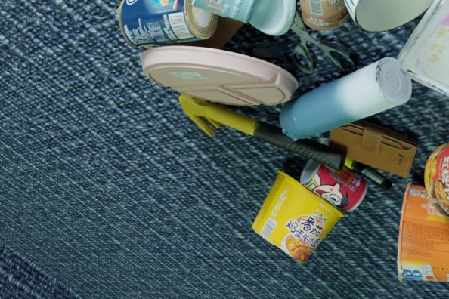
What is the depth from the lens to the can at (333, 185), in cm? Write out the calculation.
Edge pixels: (306, 163), (362, 200)
Actual size across the line of sight ≈ 10.9 cm
Size in the image = sqrt((362 - 306)^2 + (200 - 163)^2) = 67 px
Focal length ≈ 690 px
Depth = focal length * actual size / size in the image = 690 * 10.9 / 67 = 112.3 cm
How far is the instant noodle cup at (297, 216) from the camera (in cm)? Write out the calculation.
Edge pixels: (265, 199), (323, 239)
Actual size across the line of sight ≈ 12.1 cm
Size in the image = sqrt((323 - 265)^2 + (239 - 199)^2) = 70 px
Depth = focal length * actual size / size in the image = 690 * 12.1 / 70 = 119.3 cm
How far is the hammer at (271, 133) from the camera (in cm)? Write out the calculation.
Edge pixels: (183, 109), (344, 163)
Actual size across the line of sight ≈ 27.4 cm
Size in the image = sqrt((344 - 183)^2 + (163 - 109)^2) = 170 px
Depth = focal length * actual size / size in the image = 690 * 27.4 / 170 = 111.2 cm
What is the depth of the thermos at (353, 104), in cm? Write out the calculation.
Edge pixels: (282, 131), (406, 74)
Actual size across the line of sight ≈ 18.8 cm
Size in the image = sqrt((406 - 282)^2 + (131 - 74)^2) = 136 px
Depth = focal length * actual size / size in the image = 690 * 18.8 / 136 = 95.4 cm
